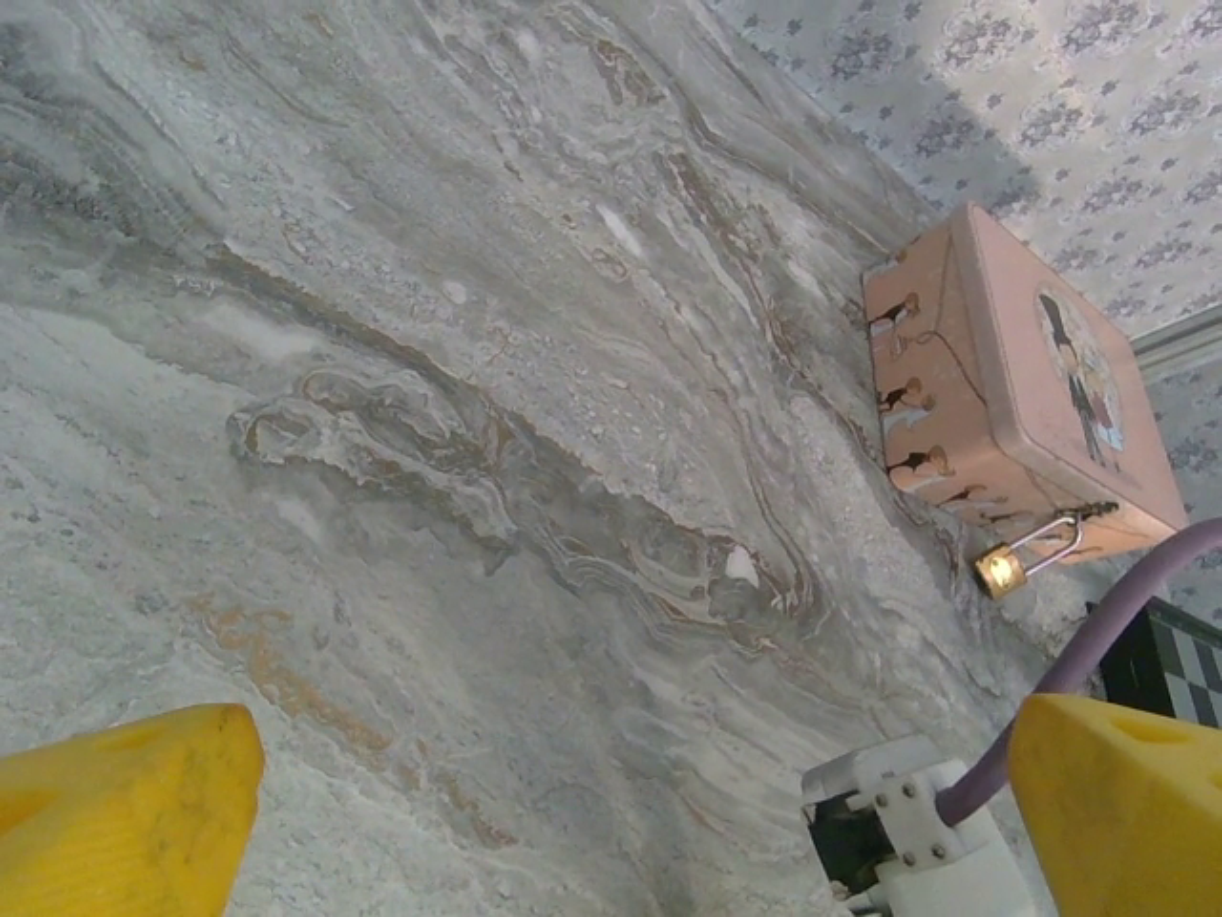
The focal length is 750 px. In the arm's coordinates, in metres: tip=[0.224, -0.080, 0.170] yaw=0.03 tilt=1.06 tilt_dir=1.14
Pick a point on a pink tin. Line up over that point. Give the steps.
Pink tin: pixel (1012, 373)
Spot straight below the gripper: (275, 783)
Gap right in the image ~ 0.332 m
Gap up in the image ~ 0.218 m
Image right, in the arm's axes = (cos(yaw), sin(yaw)) = (cos(0.03), sin(0.03)) = (1.000, 0.030)
Image up, in the arm's axes = (-sin(yaw), cos(yaw)) = (-0.030, 1.000)
Move = gap right * image right + gap up * image up = 0.332 * (1.000, 0.030) + 0.218 * (-0.030, 1.000) = (0.325, 0.228) m
Target = tip + move = (0.224, -0.080) + (0.325, 0.228) = (0.549, 0.148) m
Length of the move = sqrt(0.325**2 + 0.228**2) = 0.397 m
Lined up already (within 0.02 m)? 0.397 >= 0.02, so no
